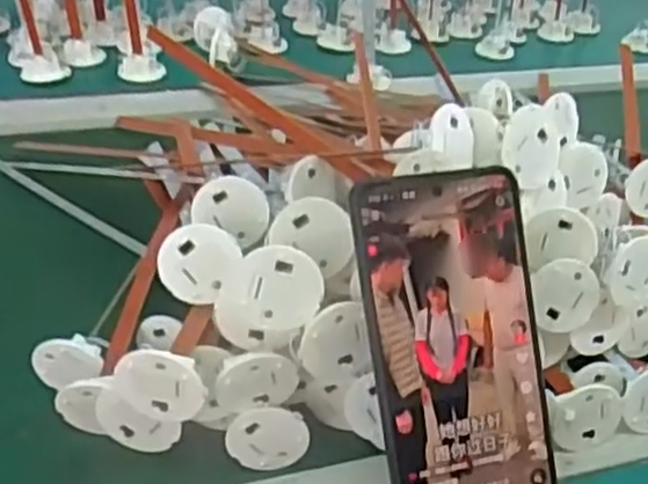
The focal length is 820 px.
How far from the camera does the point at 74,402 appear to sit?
412 millimetres

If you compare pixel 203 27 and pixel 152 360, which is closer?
pixel 152 360

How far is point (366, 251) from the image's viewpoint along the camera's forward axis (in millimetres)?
354

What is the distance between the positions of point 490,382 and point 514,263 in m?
0.055

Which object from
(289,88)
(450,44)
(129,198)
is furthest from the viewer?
(450,44)

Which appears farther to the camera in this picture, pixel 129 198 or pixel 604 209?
pixel 129 198

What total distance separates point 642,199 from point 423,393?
251 mm

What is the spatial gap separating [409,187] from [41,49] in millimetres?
520

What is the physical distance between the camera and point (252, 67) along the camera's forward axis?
2.577ft

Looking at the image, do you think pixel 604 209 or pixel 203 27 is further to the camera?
pixel 203 27

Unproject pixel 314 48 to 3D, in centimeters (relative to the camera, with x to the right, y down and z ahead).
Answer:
(-0.5, -19.0, 86.1)

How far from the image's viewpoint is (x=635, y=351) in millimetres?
457

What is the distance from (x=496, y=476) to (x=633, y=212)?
246mm

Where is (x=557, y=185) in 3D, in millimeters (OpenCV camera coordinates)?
(134, -33, 466)

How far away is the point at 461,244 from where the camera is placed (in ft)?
1.192

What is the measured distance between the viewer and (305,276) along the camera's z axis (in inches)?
14.40

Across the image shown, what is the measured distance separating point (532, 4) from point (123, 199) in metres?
0.576

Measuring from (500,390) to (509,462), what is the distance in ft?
0.110

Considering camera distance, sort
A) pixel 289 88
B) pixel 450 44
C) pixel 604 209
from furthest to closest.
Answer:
pixel 450 44
pixel 289 88
pixel 604 209

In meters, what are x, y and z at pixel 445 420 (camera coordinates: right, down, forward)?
(0.054, 0.079, 0.355)

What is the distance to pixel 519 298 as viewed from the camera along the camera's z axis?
36.5 cm

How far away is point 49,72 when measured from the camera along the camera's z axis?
2.562ft

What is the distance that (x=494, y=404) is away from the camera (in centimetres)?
36.0
